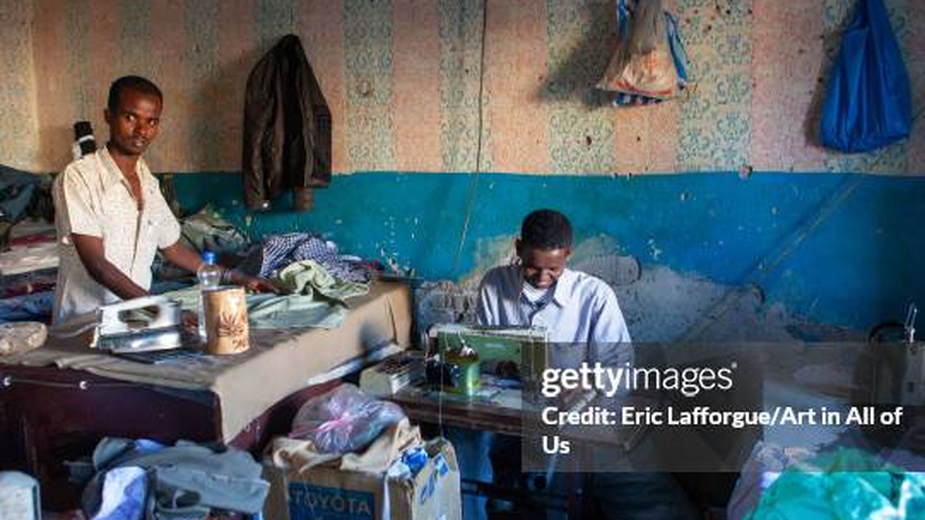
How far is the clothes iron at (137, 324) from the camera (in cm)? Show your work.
Edge pixels: (95, 326), (180, 322)
Real size across the view ≈ 24.9 cm
Size in the image = √((180 - 95)² + (326 - 322)²) = 85 px
Focal length ≈ 790 px
Distance = focal length · real size / size in the image = 790 · 24.9 / 85 = 231.4 cm
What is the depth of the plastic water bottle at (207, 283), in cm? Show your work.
Edge pixels: (205, 250), (205, 341)
Real size across the view ≈ 31.1 cm
Size in the image = 341 - 250 = 91 px
Distance = focal length · real size / size in the image = 790 · 31.1 / 91 = 270.0 cm
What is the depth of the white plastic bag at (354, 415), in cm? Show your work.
Edge pixels: (293, 418), (404, 418)
Real size across the view ≈ 32.8 cm
Size in the image = 404 - 293 = 111 px
Distance = focal length · real size / size in the image = 790 · 32.8 / 111 = 233.4 cm
